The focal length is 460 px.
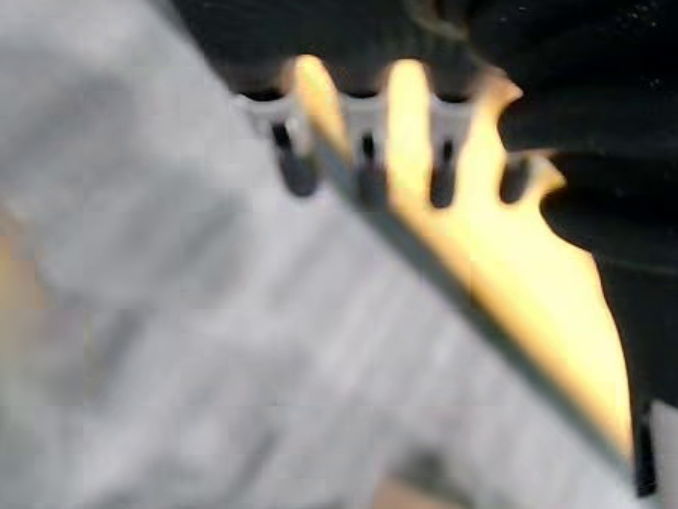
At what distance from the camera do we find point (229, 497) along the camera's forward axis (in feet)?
1.676

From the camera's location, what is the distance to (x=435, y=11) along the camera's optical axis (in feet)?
0.250

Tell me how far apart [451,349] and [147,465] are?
44.2 cm

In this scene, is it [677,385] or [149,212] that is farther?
[149,212]

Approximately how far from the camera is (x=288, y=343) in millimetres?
570

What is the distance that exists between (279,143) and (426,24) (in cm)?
6.7

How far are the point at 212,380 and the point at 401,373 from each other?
26.7cm

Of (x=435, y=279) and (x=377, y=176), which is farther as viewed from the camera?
(x=435, y=279)

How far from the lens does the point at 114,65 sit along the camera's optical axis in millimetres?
513

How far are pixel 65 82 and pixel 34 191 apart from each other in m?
0.111

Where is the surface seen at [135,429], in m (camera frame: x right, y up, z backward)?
(-0.206, -0.179, -0.479)

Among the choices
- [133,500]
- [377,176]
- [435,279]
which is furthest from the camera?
[435,279]

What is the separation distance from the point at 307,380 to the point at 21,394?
0.931 ft

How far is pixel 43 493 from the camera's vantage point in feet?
1.427

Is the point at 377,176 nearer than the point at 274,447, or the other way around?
the point at 377,176

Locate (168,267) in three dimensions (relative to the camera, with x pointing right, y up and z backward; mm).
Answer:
(-181, -15, -517)

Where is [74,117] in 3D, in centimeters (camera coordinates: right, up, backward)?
(-25.2, 13.0, -49.0)

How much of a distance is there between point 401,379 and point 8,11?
58.5 cm

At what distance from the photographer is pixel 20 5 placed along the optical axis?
1.567ft

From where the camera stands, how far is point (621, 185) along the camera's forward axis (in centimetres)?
6.4

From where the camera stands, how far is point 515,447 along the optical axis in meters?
0.756

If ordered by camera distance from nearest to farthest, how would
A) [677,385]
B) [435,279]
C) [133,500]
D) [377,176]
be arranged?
[677,385] → [377,176] → [133,500] → [435,279]

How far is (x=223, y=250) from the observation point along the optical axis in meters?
0.547
